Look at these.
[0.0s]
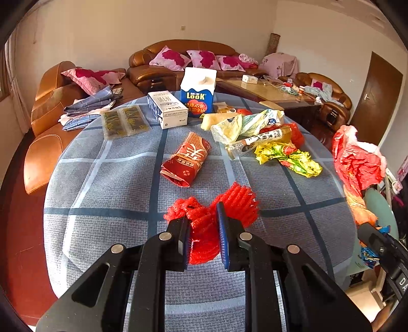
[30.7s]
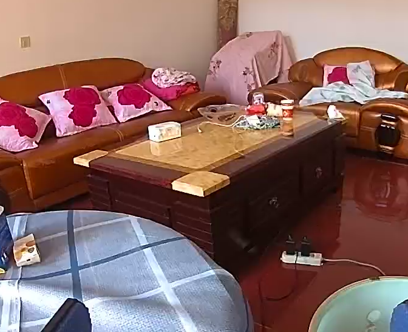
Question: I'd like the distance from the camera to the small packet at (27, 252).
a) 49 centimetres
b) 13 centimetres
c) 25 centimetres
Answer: a

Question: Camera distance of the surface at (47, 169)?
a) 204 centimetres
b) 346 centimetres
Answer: a

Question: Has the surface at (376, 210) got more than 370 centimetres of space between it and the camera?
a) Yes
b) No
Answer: b

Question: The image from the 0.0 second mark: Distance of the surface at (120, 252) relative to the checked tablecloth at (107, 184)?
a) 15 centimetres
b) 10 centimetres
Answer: a

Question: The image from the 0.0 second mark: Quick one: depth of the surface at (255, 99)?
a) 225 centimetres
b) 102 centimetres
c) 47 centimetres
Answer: b

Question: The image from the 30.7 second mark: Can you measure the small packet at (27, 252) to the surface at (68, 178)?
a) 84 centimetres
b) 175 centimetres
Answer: b

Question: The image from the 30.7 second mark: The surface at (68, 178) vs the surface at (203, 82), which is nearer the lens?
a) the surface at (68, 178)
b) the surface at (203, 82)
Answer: a

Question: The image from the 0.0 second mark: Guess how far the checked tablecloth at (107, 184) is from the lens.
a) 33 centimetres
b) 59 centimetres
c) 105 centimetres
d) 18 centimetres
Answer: d

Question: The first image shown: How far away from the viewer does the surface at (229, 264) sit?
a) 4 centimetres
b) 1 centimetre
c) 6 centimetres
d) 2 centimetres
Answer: c

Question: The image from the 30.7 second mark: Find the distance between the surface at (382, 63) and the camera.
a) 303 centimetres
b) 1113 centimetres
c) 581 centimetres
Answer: a

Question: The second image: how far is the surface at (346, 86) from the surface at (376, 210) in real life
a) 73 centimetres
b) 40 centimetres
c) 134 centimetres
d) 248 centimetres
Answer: c

